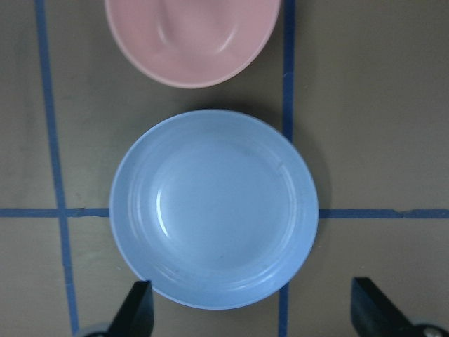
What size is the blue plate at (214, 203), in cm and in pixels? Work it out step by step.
Actual span ≈ 20.0 cm
Opposite edges: (110, 209), (317, 209)
Span in pixels = 317 - 110 = 207 px
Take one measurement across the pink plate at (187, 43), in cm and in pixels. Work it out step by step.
Actual span ≈ 11.8 cm
Opposite edges: (118, 44), (265, 44)
Span in pixels = 265 - 118 = 147 px
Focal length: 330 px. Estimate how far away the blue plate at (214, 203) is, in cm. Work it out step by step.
Depth = focal length * actual span / span in pixels = 330 * 20.0 / 207 = 31.9 cm
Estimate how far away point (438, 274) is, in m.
0.332
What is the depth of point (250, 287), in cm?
33.8
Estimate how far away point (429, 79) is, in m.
0.299
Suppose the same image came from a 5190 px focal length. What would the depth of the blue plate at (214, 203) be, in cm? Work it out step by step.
Depth = focal length * actual span / span in pixels = 5190 * 20.0 / 207 = 501.4 cm
